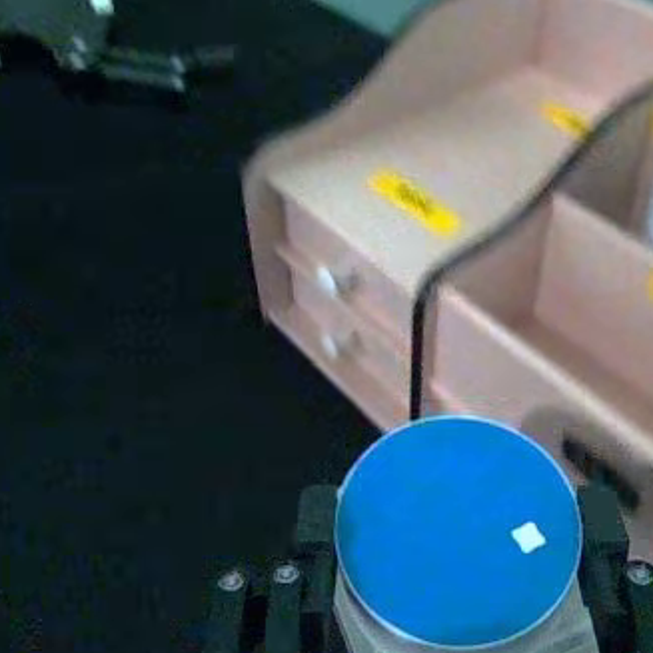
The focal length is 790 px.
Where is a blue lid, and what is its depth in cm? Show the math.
Location: (458, 518)
Edges: (336, 532), (580, 532)
Span in pixels = 580 − 336 = 244 px
Physical span ≈ 4.6 cm
Distance = focal length × physical span ÷ span in pixels = 790 × 4.6 ÷ 244 = 14.9 cm
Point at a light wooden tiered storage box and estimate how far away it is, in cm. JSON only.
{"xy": [450, 258], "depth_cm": 28.0}
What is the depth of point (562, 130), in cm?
37.8
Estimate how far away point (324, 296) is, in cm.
35.3
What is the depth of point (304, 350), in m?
0.369
